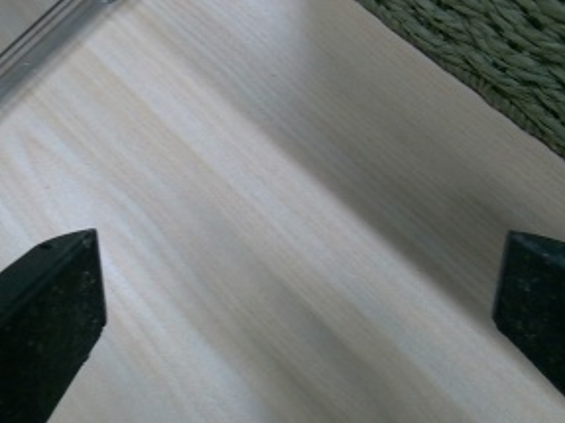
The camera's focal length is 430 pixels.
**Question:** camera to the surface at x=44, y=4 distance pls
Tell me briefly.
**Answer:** The distance between the lens and the surface at x=44, y=4 is 17.4 cm.

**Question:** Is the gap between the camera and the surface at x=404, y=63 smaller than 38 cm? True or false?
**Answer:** True

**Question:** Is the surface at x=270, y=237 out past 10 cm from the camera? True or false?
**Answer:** True

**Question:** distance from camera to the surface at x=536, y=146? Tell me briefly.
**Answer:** Measured from the camera, the surface at x=536, y=146 is 14.8 cm away.

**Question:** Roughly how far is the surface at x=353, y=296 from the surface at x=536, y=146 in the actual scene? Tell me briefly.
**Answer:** Measured in 3D, the distance from the surface at x=353, y=296 to the surface at x=536, y=146 is 8.0 cm.

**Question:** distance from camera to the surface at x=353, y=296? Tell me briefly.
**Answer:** Seen from the camera, the surface at x=353, y=296 lies at a depth of 14.2 cm.

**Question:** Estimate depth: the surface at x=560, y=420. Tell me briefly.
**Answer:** From where the picture was taken, the surface at x=560, y=420 is about 13.0 cm away.

